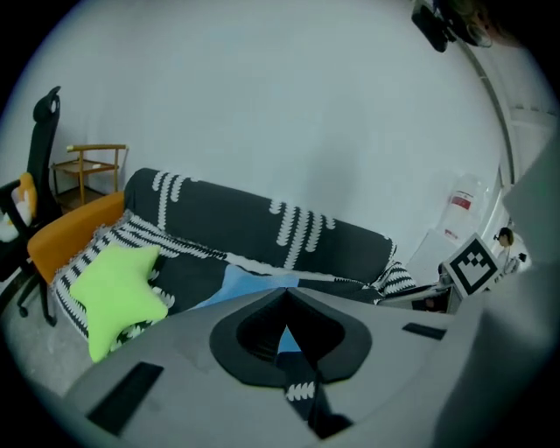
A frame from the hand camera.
(1) pixel (370,211) further than 1 metre from cam
Return a boolean.
Solution: False
(2) distance from camera to pixel (297,248) (meters)? Number only.
Solution: 0.574
(3) Quick one: depth of pixel (277,143) (meters)? Number only.
Solution: 0.479
